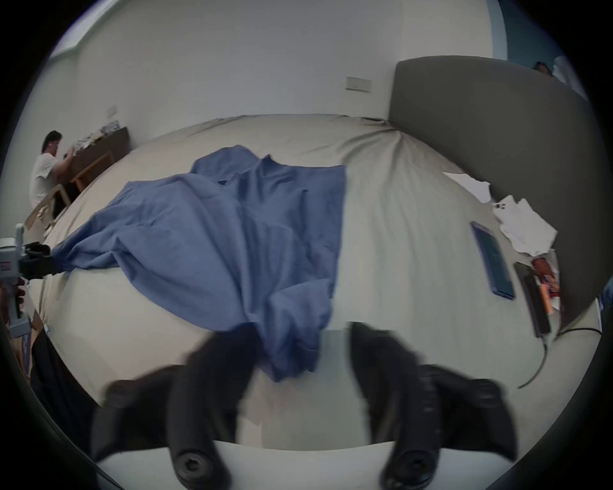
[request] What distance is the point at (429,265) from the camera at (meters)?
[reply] Around 0.188m
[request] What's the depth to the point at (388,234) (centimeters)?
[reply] Around 21.6cm
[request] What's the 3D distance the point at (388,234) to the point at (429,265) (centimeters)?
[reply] Around 6.6cm
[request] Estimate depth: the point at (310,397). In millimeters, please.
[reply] Around 107mm
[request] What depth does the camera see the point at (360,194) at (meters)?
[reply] Around 0.268m
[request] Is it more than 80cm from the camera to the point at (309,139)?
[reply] No
